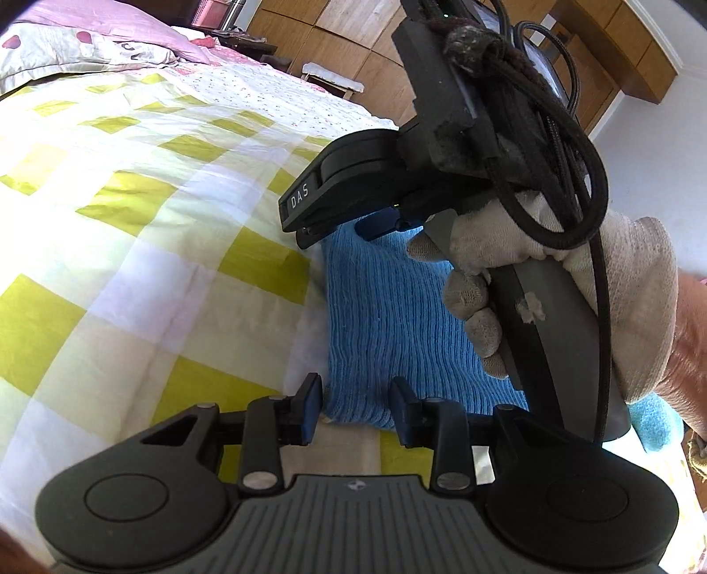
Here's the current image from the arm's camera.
Q: distance between pixel (128,320) and pixel (272,175)?
(A) 12.3cm
(B) 19.5cm
Answer:
(B)
Can you tell how much farther the camera is from pixel (318,459) than from pixel (432,402)?
(A) 17.1cm
(B) 8.3cm
(C) 4.0cm
Answer:
(C)
Which object, the small blue knit garment at (388,326) or pixel (128,320), has more distance to the camera?
(A) the small blue knit garment at (388,326)
(B) pixel (128,320)
Answer:
(A)
From this vantage point, how far off is pixel (272,175)?
(A) 28.0cm
(B) 14.4cm
(C) 54.2cm
(D) 7.4cm
Answer:
(A)
